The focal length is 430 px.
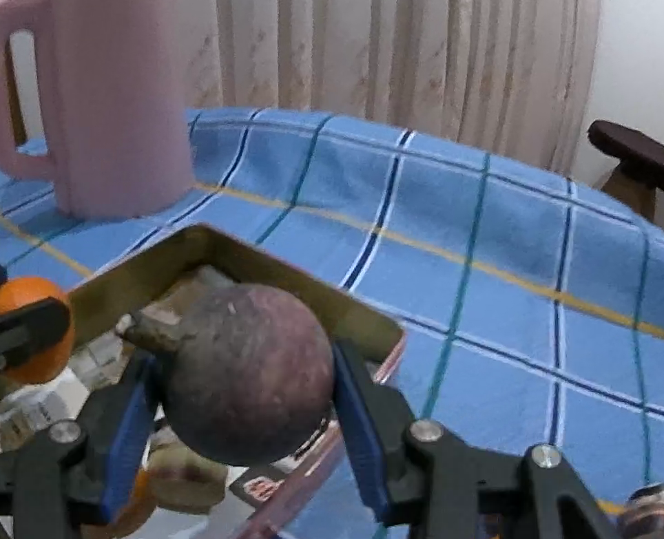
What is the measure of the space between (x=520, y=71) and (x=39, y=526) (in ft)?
6.647

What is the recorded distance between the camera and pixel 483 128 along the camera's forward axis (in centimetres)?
161.8

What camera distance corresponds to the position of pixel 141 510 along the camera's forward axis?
146 millimetres

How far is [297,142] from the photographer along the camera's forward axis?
1.248ft

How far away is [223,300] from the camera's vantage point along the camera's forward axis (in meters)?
0.101

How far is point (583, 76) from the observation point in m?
1.853

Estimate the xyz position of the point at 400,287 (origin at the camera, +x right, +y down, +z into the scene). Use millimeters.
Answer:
(49, 13, 295)

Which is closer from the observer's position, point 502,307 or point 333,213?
point 502,307

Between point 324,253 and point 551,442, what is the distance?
208 millimetres

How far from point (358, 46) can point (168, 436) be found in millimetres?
1192

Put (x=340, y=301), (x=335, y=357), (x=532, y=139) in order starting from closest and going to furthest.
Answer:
(x=335, y=357) < (x=340, y=301) < (x=532, y=139)

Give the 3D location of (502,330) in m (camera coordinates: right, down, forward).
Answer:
(0.117, 0.042, 0.268)

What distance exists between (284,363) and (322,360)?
11mm

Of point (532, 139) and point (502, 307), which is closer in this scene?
point (502, 307)

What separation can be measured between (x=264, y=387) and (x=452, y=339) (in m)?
0.194

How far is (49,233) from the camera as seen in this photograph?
0.986 feet

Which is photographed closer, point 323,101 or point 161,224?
point 161,224

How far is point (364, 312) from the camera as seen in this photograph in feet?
0.683

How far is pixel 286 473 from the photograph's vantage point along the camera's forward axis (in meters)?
0.176

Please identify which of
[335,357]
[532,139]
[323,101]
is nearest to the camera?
[335,357]

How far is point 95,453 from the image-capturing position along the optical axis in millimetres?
65

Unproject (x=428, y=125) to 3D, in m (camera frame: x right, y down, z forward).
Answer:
(0.338, -0.468, 1.330)

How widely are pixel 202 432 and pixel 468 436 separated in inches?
6.33
